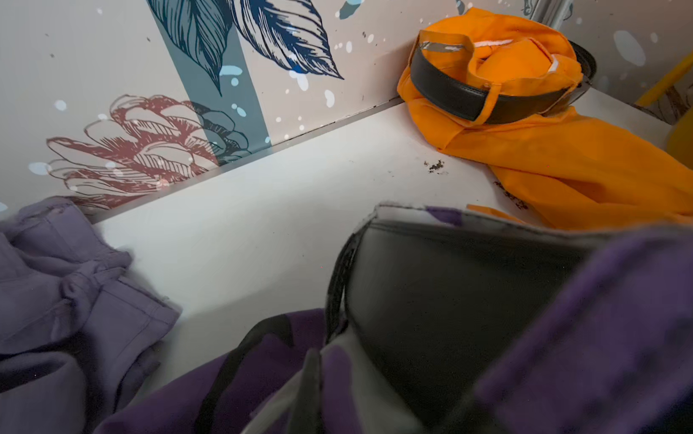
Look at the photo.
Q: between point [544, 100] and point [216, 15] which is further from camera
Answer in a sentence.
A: It's point [544, 100].
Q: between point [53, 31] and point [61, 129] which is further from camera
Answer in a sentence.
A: It's point [61, 129].
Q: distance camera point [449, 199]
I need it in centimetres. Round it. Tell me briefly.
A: Close to 36 centimeters.
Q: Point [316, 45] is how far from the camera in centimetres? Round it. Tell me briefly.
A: About 40 centimeters from the camera.
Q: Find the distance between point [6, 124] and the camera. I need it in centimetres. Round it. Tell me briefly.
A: Somewhere near 27 centimeters.
